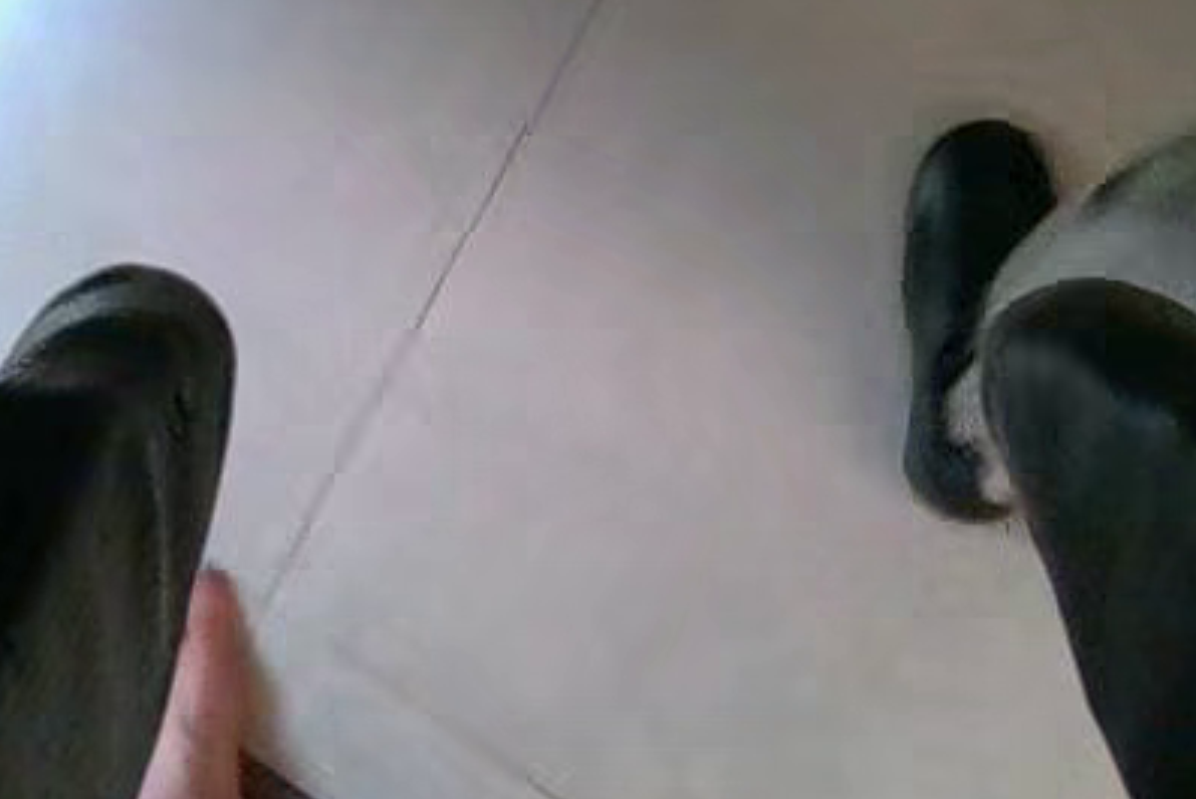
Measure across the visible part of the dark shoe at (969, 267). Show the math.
Real span ≈ 19.1 cm
Edges: (929, 504), (995, 121)
Span in the image = √((995 - 929)² + (504 - 121)²) = 389 px
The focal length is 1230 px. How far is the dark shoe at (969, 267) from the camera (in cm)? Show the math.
Distance from the camera = focal length · real span / span in the image = 1230 · 19.1 / 389 = 60.4 cm
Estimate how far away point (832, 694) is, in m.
0.64
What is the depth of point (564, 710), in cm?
67.5
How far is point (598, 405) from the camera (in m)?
0.65
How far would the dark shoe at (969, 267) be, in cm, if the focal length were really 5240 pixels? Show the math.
Distance from the camera = focal length · real span / span in the image = 5240 · 19.1 / 389 = 257.3 cm
